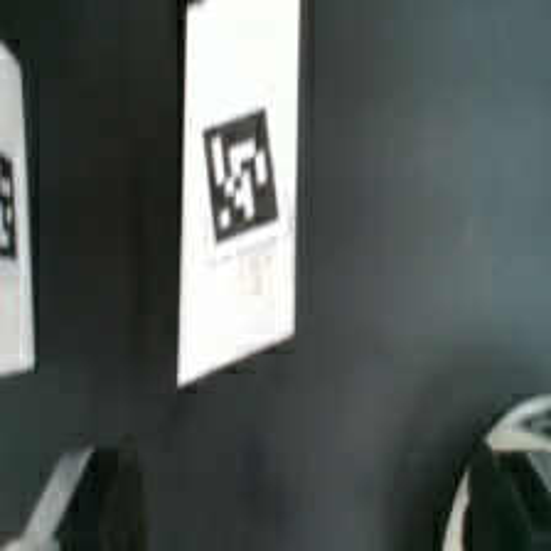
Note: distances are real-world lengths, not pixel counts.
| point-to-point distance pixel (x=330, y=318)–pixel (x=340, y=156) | 3.7 cm |
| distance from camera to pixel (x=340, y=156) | 15.7 cm |
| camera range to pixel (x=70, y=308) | 14.4 cm |
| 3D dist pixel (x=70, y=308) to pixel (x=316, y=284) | 9.3 cm |
